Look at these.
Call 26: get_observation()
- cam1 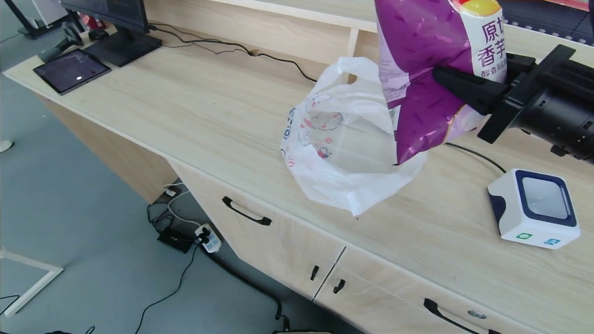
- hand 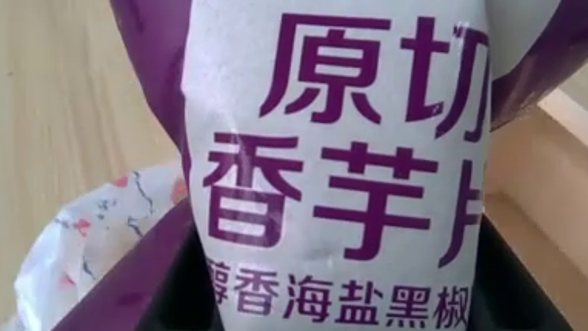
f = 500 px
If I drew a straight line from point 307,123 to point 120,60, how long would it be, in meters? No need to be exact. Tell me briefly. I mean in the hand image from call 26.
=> roughly 0.56 metres
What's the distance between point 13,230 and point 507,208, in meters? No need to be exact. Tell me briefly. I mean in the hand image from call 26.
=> Looks like 0.44 metres.
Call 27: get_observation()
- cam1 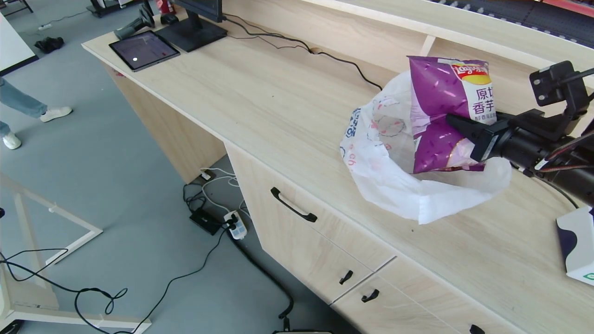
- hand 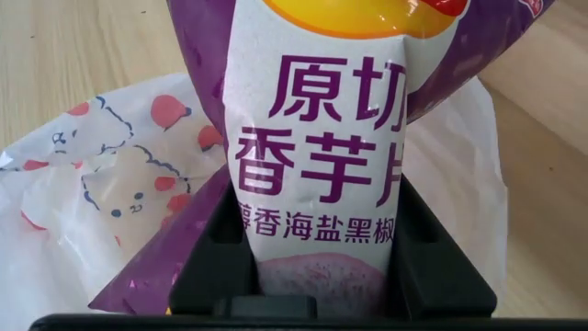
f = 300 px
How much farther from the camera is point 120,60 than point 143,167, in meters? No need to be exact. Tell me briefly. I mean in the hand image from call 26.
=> Just about 0.12 metres.
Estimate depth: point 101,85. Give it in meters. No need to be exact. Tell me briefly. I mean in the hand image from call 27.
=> 0.33 metres.
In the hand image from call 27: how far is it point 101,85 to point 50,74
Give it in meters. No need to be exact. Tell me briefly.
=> Roughly 0.06 metres in a straight line.
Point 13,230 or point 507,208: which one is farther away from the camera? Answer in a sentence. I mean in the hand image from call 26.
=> That would be point 507,208.
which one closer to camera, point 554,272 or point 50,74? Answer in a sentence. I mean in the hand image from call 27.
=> Point 554,272 is nearer.
